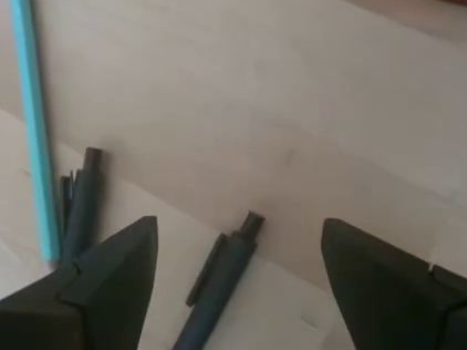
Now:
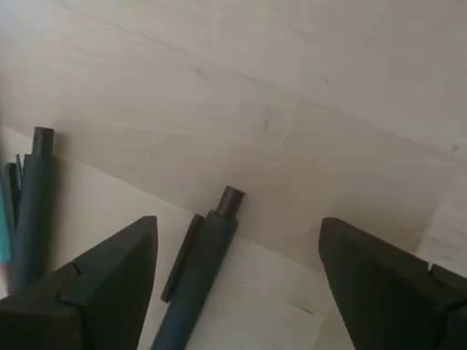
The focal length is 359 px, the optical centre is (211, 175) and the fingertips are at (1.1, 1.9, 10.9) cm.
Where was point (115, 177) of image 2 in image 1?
[153, 195]
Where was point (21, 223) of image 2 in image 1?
[70, 227]
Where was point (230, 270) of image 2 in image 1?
[247, 286]
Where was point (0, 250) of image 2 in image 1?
[51, 249]
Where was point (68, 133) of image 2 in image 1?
[114, 152]
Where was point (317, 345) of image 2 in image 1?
out of view
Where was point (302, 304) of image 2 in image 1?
[308, 319]
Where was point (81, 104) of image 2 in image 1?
[127, 130]
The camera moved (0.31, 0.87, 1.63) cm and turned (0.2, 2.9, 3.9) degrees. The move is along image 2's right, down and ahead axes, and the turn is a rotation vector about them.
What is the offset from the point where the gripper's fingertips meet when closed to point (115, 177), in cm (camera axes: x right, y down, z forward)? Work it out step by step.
Match in image 1: (153, 195)
Lens distortion: small
Without the rotation = (153, 195) rotated by (-0.2, -2.9, -3.9) degrees = (136, 201)
Disparity in y = 201 − 177 = 24 px
Pixels from centre = 201 − 175 = 26 px
Depth = (focal length × move down − pixels from centre × move ahead) / disparity = (359 × 0.87 − 26 × 1.63) / 24 = (312.33 − 42.38) / 24 = 269.95 / 24 = 11.2 cm
Right of the camera = (x − centre x) × depth / focal length = (115 − 211) × 11.2 / 359 = -3.0 cm
Down from the camera = (y − centre y) × depth / focal length = (177 − 175) × 11.2 / 359 = 0.1 cm
Offset = (right, down, depth) − fingertips = (-3.0, 0.1, 11.2) − (1.1, 1.9, 10.9) = (-4.1, -1.8, 0.3) cm
Would closing now pinch that exact spot? maybe
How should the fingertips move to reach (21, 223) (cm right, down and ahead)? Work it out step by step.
Match in image 1: (70, 227)
Lens distortion: small
Without the rotation = (70, 227) rotated by (-0.2, -2.9, -3.9) degrees = (53, 240)
Disparity in x = 53 − 21 = 32 px
Pixels from centre = 53 − 211 = -158 px
Depth = (focal length × move right − pixels from centre × move ahead) / disparity = (359 × 0.31 − (-158) × 1.63) / 32 = (111.29 − (-257.54)) / 32 = 368.83 / 32 = 11.5 cm
Right of the camera = (x − centre x) × depth / focal length = (21 − 211) × 11.5 / 359 = -6.1 cm
Down from the camera = (y − centre y) × depth / focal length = (223 − 175) × 11.5 / 359 = 1.5 cm
Offset = (right, down, depth) − fingertips = (-6.1, 1.5, 11.5) − (1.1, 1.9, 10.9) = (-7.2, -0.4, 0.6) cm
Would closing now pinch that exact spot? no
